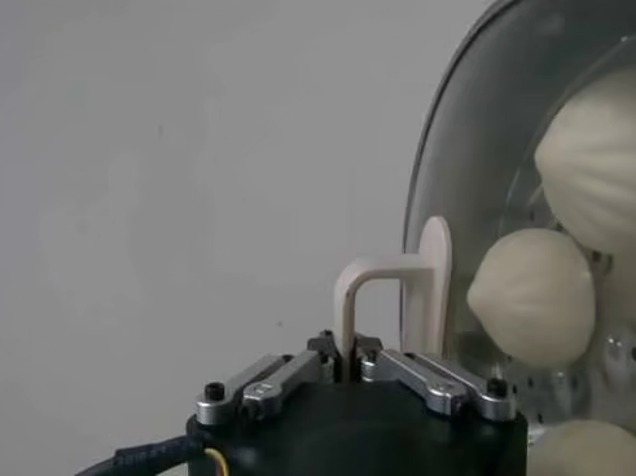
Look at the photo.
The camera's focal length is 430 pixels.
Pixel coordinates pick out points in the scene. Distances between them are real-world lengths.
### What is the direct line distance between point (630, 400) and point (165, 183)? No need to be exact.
18 in.

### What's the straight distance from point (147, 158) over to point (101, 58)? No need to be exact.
5 in.

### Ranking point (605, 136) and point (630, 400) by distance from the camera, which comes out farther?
Point (630, 400).

